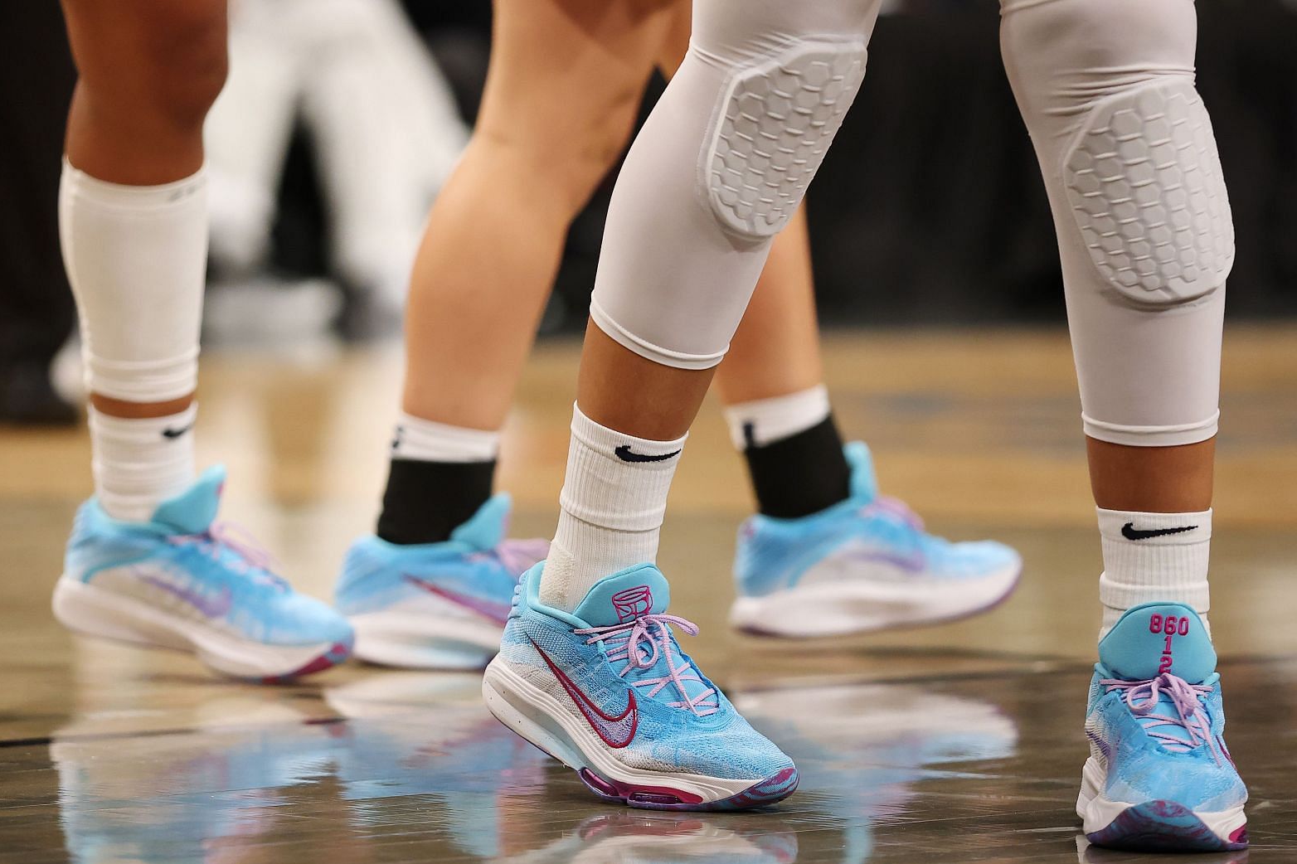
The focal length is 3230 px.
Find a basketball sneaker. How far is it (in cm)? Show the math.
Pixel: (627, 701)
Edge pixels: (512, 615), (777, 800)
Size in pixels = sqrt((777 - 512)^2 + (800 - 615)^2) = 323 px
Real size ≈ 25.1 cm
Distance from the camera = focal length * real size / size in pixels = 3230 * 25.1 / 323 = 251.0 cm
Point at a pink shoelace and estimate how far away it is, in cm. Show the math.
Pixel: (651, 652)
Edge pixels: (592, 626), (720, 707)
Size in pixels = sqrt((720 - 592)^2 + (707 - 626)^2) = 151 px
Real size ≈ 11.8 cm
Distance from the camera = focal length * real size / size in pixels = 3230 * 11.8 / 151 = 252.4 cm
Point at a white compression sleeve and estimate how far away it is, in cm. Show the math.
Pixel: (135, 282)
Edge pixels: (125, 186), (148, 400)
Size in pixels = sqrt((148 - 125)^2 + (400 - 186)^2) = 215 px
Real size ≈ 20.6 cm
Distance from the camera = focal length * real size / size in pixels = 3230 * 20.6 / 215 = 309.5 cm
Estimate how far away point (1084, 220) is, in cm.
238.9
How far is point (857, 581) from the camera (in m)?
3.35
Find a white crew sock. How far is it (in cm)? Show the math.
Pixel: (606, 508)
Edge pixels: (563, 610), (637, 439)
Size in pixels = sqrt((637 - 563)^2 + (610 - 439)^2) = 186 px
Real size ≈ 14.5 cm
Distance from the camera = focal length * real size / size in pixels = 3230 * 14.5 / 186 = 251.8 cm
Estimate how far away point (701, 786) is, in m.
2.47
